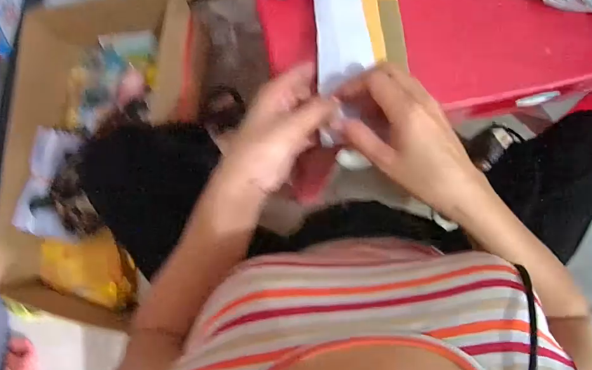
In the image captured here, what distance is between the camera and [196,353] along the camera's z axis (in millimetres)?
232

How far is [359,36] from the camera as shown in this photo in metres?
0.37

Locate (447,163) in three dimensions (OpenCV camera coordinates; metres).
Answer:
(0.115, -0.013, 0.280)

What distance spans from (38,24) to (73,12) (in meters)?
0.14

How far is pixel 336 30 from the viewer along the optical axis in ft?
1.22

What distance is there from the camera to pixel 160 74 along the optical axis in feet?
2.29

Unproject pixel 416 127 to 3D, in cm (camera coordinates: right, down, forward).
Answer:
(9.0, -3.9, 27.7)

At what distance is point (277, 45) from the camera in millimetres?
400

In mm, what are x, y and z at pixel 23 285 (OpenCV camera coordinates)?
(-702, 297, 835)

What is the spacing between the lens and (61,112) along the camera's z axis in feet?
3.10

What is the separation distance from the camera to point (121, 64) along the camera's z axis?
0.91 m

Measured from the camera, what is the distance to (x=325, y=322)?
0.727 feet

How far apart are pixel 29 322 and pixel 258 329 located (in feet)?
3.53

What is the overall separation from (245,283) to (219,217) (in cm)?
8.1

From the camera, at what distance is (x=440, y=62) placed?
0.42 m
